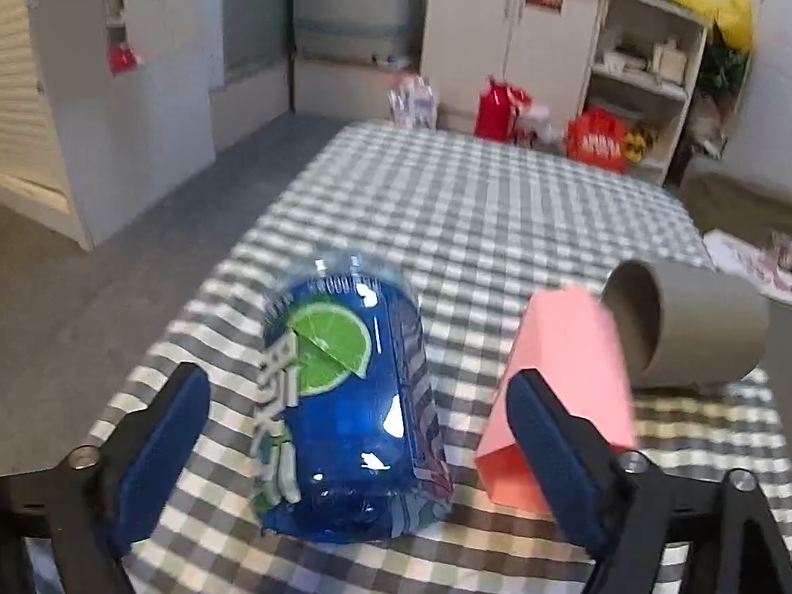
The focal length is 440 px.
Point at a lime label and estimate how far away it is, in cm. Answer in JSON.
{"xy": [334, 343], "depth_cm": 14.8}
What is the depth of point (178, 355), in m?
0.214
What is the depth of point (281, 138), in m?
1.732
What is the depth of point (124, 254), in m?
1.079
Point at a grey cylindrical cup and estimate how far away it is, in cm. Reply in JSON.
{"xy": [690, 327], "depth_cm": 16.8}
